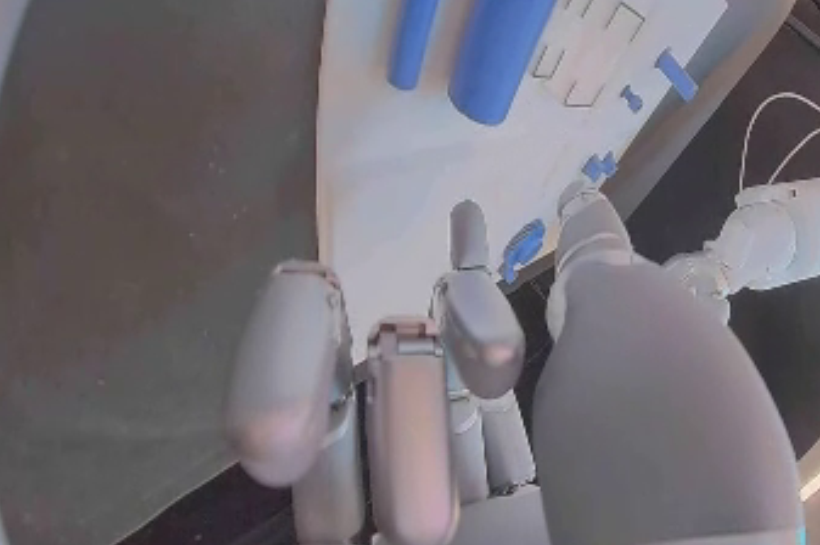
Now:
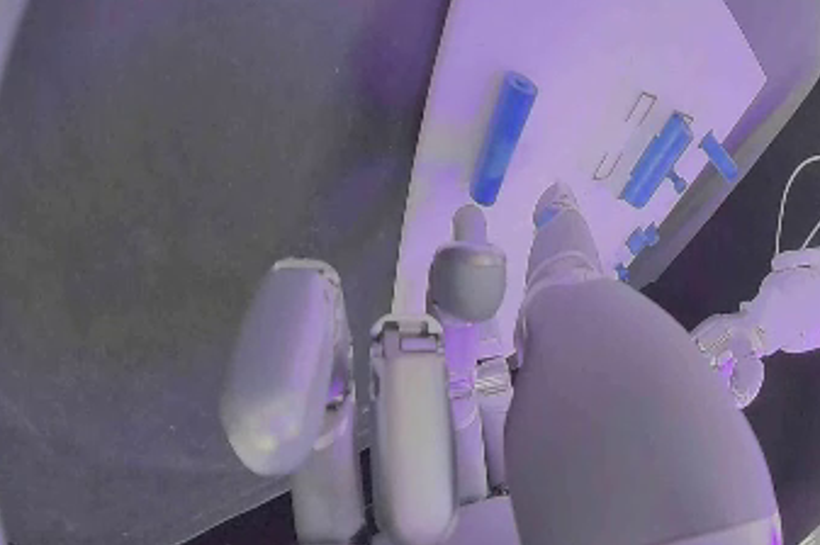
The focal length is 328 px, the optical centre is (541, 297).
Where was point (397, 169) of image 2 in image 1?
[306, 56]
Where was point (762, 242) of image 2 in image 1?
[726, 181]
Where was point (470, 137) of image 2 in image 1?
[385, 17]
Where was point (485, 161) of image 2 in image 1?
[400, 39]
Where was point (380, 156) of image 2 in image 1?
[286, 42]
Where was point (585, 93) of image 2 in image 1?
out of view
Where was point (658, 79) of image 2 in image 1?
out of view
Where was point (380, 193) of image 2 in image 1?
[289, 86]
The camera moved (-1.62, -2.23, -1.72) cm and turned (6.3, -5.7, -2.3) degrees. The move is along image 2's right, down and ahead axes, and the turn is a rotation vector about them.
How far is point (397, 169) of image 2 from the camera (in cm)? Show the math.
In image 1: (306, 56)
Lens distortion: too large to triangulate
Estimated depth: about 12.5 cm
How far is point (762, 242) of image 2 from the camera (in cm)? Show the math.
In image 1: (726, 181)
Lens distortion: too large to triangulate
Estimated depth: about 71.3 cm
